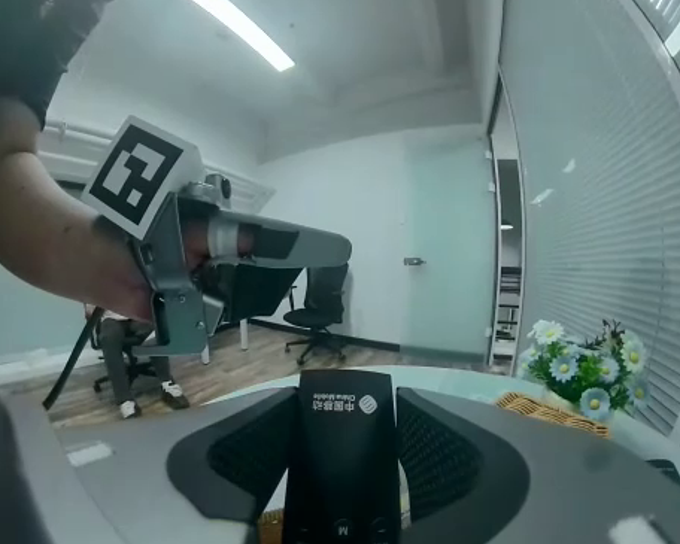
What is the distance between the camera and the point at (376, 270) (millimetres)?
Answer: 2484 mm.
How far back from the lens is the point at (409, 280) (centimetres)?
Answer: About 229.9 cm from the camera.
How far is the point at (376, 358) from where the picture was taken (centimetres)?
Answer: Estimated at 215.8 cm.
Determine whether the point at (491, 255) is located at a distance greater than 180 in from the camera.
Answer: No.
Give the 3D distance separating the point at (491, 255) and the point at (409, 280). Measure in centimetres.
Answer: Close to 85.6 cm.
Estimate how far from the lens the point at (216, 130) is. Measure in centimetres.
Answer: Maybe 249.0 cm.
